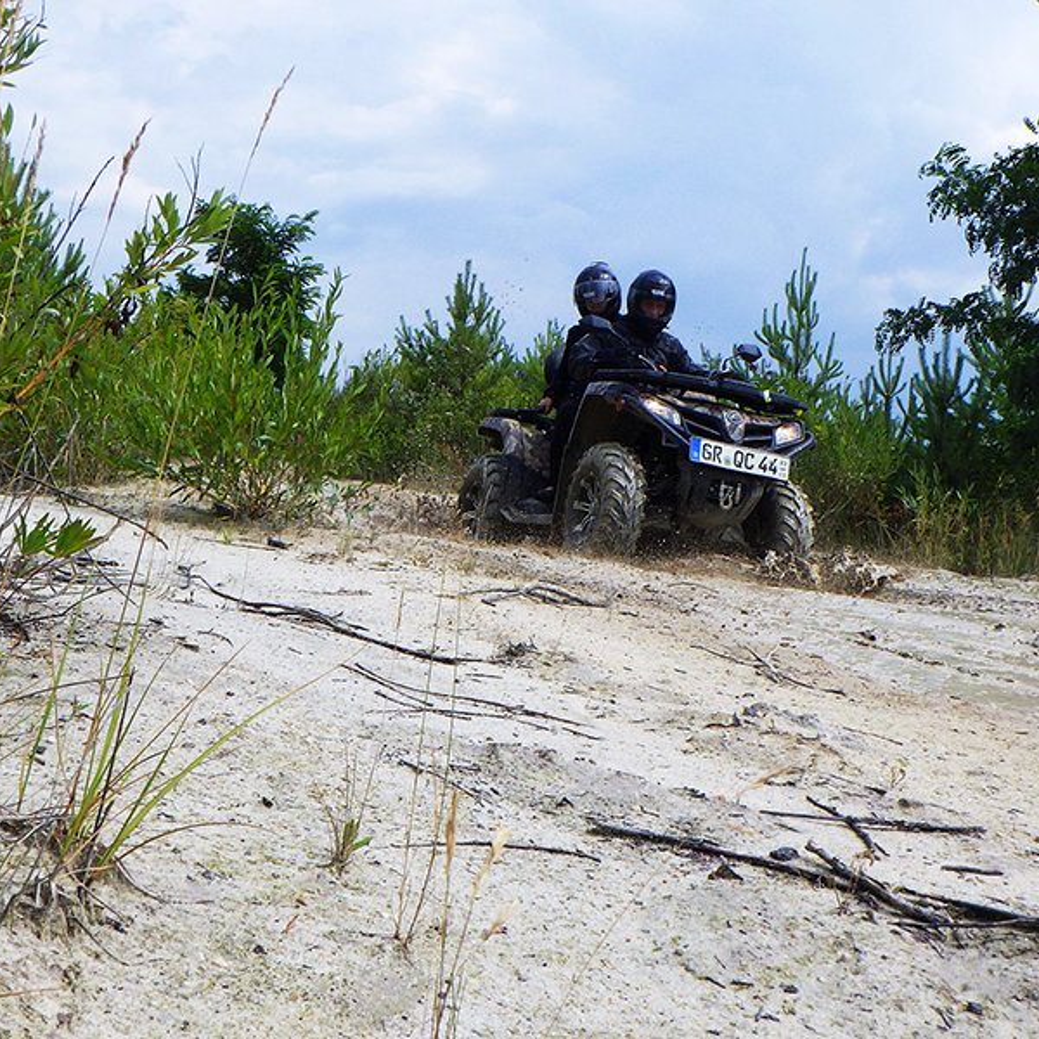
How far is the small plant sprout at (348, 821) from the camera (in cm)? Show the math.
Opposite edges: (354, 752), (342, 873)
Actual size: about 20.6 cm
Size in the image = sqrt((354 - 342)^2 + (873 - 752)^2) = 122 px
Focal length: about 1180 px
Depth = focal length * actual size / size in the image = 1180 * 20.6 / 122 = 199.2 cm
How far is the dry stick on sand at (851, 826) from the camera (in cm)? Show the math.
Opposite edges: (810, 796), (884, 857)
Actual size: about 19.3 cm
Size in the image = sqrt((884 - 810)^2 + (857 - 796)^2) = 96 px
Depth = focal length * actual size / size in the image = 1180 * 19.3 / 96 = 237.2 cm
